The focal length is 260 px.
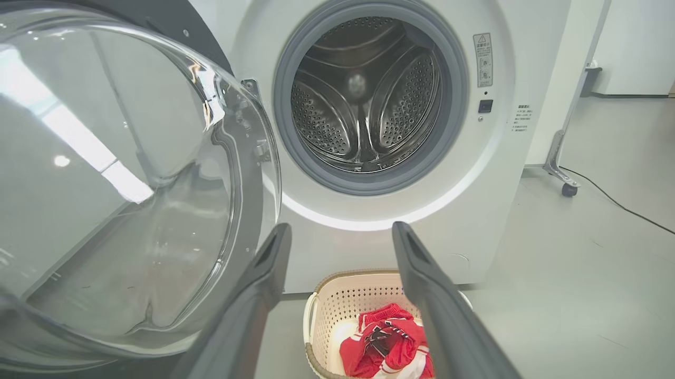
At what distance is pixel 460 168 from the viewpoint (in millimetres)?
505

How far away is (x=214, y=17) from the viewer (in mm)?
362

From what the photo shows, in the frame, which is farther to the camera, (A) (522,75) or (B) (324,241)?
(B) (324,241)

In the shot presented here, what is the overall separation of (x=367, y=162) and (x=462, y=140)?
0.602ft

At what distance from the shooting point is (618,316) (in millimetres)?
566

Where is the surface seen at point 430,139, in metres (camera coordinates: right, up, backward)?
(0.175, 0.117, -0.486)

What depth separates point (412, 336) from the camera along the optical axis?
1.394 ft

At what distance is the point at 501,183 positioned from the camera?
1.671ft

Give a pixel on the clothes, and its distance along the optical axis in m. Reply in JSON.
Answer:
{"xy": [387, 341], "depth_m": 0.464}

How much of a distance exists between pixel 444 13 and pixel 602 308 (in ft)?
2.49

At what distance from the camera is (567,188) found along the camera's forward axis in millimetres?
994

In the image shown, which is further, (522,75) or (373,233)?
(373,233)

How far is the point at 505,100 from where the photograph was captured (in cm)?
43.1

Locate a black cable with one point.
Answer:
(616, 202)

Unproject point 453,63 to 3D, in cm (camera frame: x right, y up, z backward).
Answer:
(18.5, 22.1, -40.8)

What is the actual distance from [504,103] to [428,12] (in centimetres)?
19.7

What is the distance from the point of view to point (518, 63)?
39.6 centimetres

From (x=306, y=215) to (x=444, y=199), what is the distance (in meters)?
0.29
